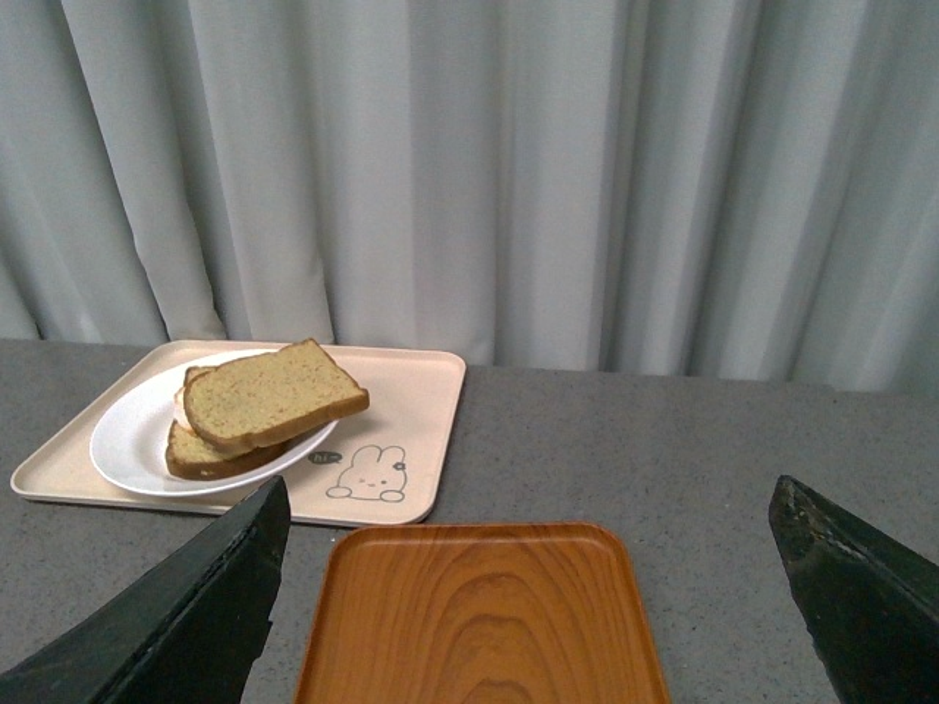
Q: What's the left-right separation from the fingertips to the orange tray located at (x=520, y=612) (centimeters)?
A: Looks like 2.6 cm to the right.
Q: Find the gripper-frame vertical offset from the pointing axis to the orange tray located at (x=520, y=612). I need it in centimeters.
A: 28.5 cm down.
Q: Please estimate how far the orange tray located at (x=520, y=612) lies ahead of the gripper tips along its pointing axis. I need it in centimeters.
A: That'd be 18.6 cm.
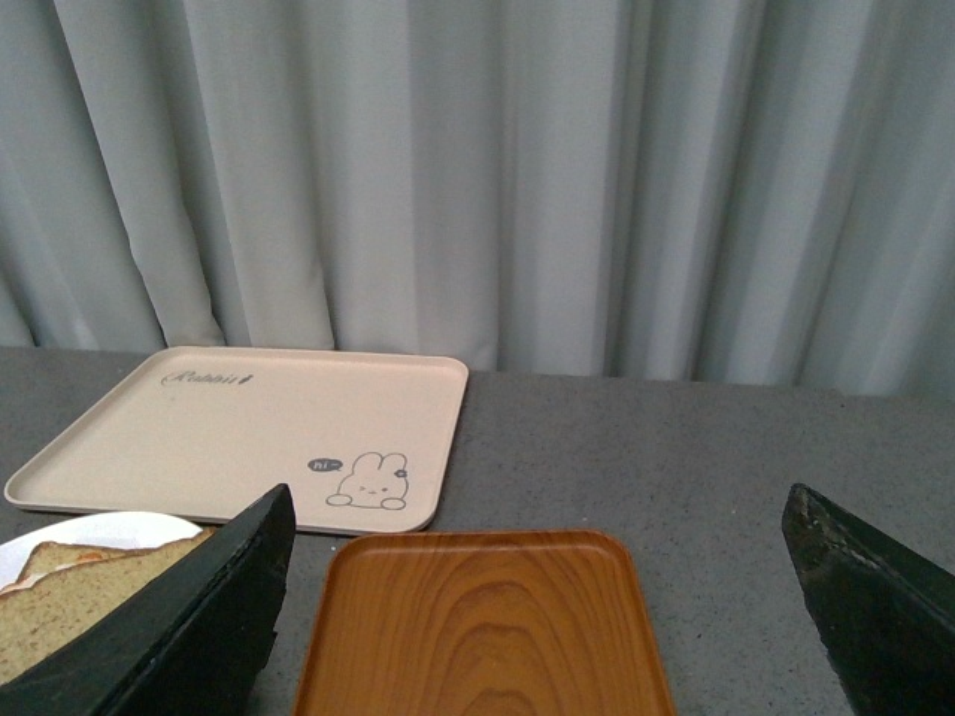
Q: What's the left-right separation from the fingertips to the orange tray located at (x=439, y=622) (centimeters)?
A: Looks like 3.5 cm to the left.
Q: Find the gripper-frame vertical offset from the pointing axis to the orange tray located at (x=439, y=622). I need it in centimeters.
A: 28.7 cm down.
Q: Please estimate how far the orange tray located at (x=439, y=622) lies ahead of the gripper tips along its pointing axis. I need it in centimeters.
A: That'd be 18.7 cm.
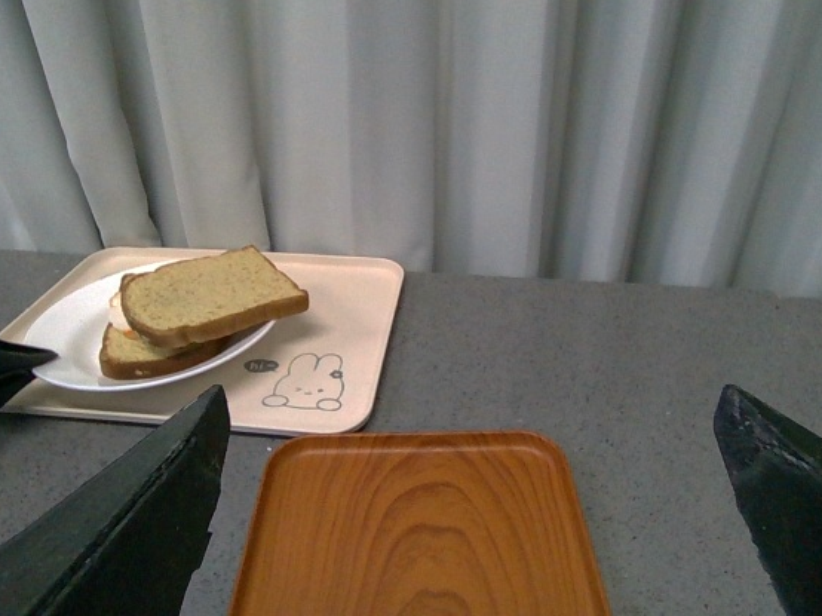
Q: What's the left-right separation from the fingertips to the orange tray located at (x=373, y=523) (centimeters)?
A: Looks like 3.5 cm to the left.
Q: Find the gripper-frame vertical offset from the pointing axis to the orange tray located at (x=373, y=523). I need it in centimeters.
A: 28.7 cm down.
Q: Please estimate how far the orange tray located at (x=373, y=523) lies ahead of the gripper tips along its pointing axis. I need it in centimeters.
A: That'd be 18.7 cm.
